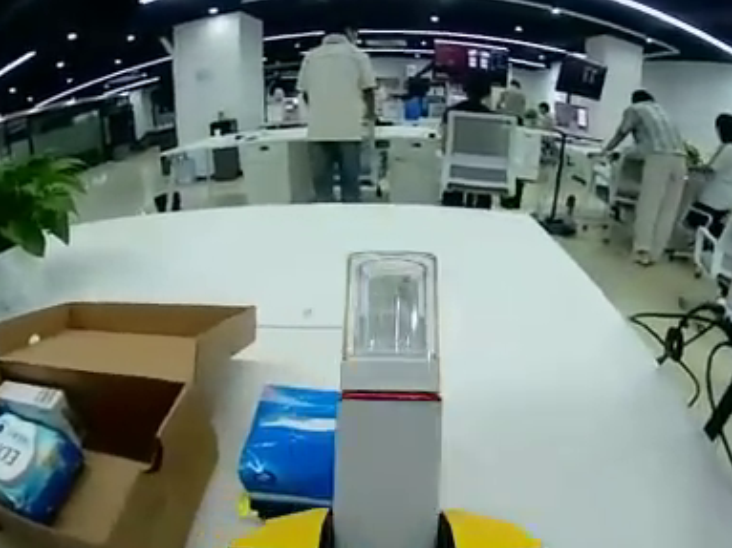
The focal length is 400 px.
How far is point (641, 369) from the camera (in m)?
0.445
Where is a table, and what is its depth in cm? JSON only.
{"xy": [572, 382], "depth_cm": 43.0}
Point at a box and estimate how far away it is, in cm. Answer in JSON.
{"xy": [144, 508], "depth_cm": 21.2}
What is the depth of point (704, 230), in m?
1.849
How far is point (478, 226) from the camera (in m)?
0.898
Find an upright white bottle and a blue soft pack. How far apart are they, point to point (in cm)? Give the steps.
Upright white bottle: pixel (385, 442), depth ≈ 10.2 cm
Blue soft pack: pixel (295, 442), depth ≈ 28.4 cm
Gap across the image ≈ 8.0 cm
Depth gap = 28.4 - 10.2 = 18.2 cm
Distance = √(gap across the image² + depth gap²) = √(8.0² + 18.2²) = 19.9 cm
